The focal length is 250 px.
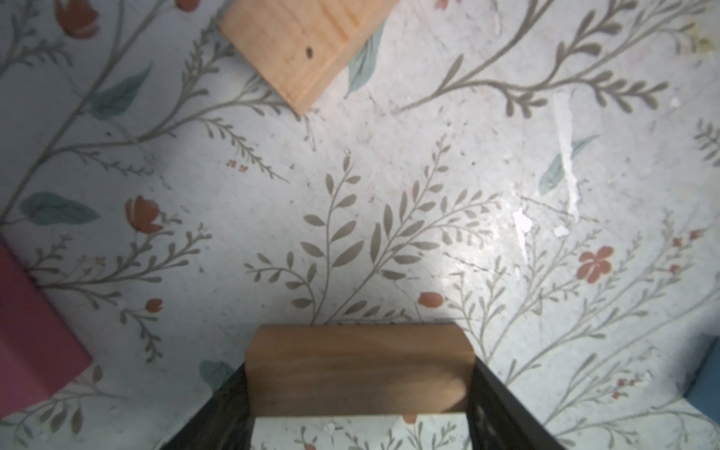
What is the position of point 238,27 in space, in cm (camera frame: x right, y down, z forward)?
(-2.9, -4.4, 6.1)

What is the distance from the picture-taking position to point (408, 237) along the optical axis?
0.089 metres

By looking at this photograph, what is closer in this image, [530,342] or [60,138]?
[60,138]

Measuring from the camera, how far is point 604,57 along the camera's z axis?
79 millimetres

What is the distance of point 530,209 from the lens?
8.9 cm

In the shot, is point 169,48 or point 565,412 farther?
point 565,412

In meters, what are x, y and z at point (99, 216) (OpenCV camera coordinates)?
(-0.086, -0.003, 0.083)

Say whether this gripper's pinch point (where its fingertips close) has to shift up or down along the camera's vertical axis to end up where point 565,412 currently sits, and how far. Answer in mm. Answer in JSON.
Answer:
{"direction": "down", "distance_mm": 25}

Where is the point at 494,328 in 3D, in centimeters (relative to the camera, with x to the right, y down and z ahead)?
(5.2, 3.8, 9.9)

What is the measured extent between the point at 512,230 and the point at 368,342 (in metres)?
0.063

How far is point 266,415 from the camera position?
8.5 centimetres

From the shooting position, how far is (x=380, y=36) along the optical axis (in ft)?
0.245

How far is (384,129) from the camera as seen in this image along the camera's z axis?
0.265 ft

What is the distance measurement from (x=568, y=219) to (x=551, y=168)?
1.9 cm

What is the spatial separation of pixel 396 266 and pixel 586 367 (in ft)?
0.302

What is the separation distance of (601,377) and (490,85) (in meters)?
0.121

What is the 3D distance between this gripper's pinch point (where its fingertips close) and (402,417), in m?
0.033

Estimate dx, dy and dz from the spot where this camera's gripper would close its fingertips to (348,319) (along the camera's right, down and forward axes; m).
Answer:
(-0.004, -0.018, 0.001)

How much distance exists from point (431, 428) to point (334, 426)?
4.1cm

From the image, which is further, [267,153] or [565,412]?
[565,412]

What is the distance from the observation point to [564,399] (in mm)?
108

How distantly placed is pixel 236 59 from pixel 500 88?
0.081m

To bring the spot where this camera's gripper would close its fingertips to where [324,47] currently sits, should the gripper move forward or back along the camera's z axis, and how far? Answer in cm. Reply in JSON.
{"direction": "back", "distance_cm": 3.2}

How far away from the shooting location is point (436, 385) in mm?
84

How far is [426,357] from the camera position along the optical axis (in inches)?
3.26
